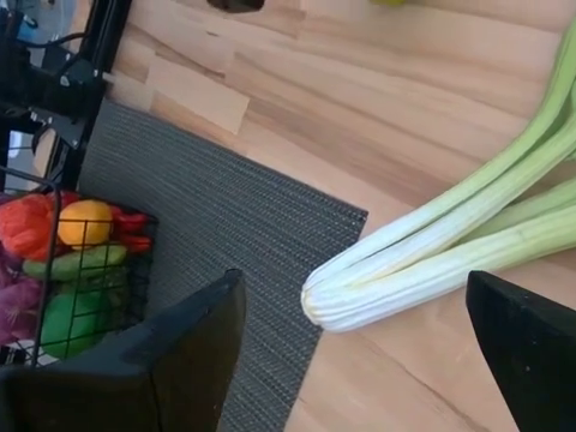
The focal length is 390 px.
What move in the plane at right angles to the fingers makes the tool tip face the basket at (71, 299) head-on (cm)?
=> Left 29.0 cm / down 17.4 cm
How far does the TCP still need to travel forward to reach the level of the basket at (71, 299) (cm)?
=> 26.8 cm
